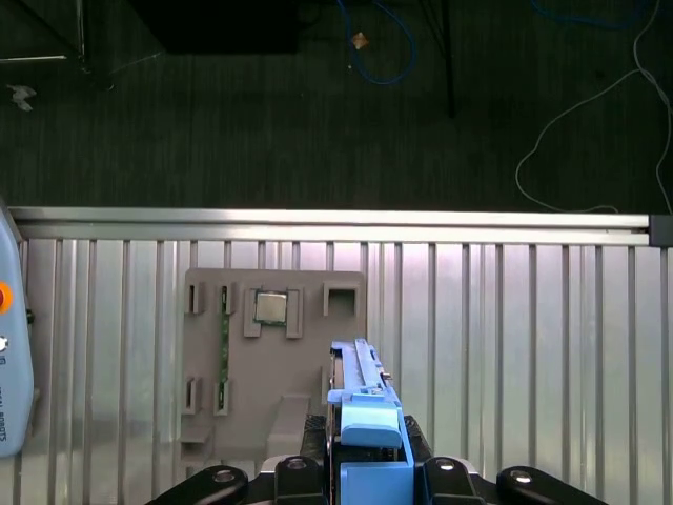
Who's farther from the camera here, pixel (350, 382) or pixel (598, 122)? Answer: Pixel (598, 122), it's more distant.
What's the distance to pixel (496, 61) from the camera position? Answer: Maybe 1.33 m.
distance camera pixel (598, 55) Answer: Approximately 1.34 m.
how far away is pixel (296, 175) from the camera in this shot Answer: 1.30 m or so.
